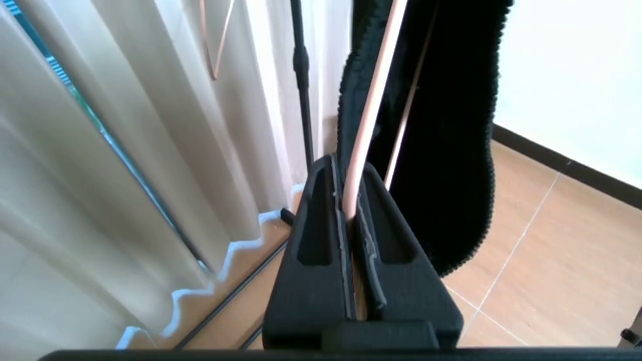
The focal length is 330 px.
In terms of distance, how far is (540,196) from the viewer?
1.371 metres

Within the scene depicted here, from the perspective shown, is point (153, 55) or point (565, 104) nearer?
point (153, 55)

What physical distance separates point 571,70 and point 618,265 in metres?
0.721

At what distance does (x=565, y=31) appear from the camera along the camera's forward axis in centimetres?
114.2

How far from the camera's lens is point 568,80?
1213 millimetres

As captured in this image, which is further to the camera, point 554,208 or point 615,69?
point 554,208

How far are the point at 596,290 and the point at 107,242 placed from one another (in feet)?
5.052

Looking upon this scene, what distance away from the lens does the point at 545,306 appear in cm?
109.0

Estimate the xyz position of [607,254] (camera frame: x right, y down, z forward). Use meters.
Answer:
(1.060, 0.267, 1.184)

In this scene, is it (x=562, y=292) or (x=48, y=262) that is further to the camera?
(x=562, y=292)

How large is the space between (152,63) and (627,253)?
1.636 meters

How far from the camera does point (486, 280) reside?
1.163 meters

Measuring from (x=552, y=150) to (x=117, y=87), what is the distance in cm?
160.7

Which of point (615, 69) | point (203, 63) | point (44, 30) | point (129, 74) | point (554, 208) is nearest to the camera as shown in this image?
point (44, 30)

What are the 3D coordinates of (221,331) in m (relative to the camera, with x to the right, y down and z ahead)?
(-0.332, 0.520, 1.126)

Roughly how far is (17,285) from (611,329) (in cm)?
164.2

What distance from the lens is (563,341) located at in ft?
3.344

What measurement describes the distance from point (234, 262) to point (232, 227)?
16.6 centimetres

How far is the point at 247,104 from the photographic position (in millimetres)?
928

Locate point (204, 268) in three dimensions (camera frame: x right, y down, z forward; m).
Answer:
(-0.401, 0.309, 1.158)

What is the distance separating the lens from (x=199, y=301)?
1.207 m

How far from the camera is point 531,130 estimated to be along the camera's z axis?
4.715 feet

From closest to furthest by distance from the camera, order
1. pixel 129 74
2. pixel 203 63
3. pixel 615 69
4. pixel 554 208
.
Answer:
pixel 129 74 < pixel 203 63 < pixel 615 69 < pixel 554 208
